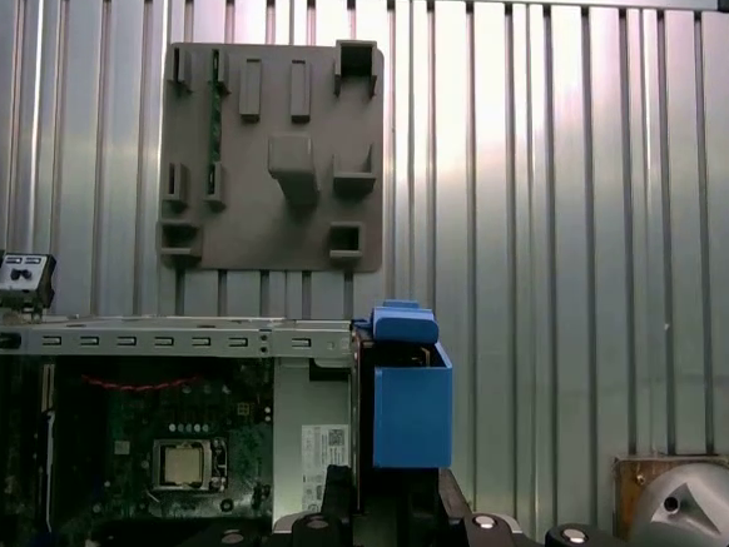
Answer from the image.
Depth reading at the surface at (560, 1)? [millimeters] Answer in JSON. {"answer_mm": 505}
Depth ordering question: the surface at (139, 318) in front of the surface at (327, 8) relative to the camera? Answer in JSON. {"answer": true}
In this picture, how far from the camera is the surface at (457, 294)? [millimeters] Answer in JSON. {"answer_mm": 478}
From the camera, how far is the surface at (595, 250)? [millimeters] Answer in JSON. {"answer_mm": 488}
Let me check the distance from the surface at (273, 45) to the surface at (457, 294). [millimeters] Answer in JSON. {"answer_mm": 298}
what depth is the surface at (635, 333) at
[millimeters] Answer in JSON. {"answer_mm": 484}
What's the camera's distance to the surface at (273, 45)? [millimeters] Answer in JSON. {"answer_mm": 476}
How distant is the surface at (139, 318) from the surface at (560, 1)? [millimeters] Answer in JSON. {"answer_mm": 509}
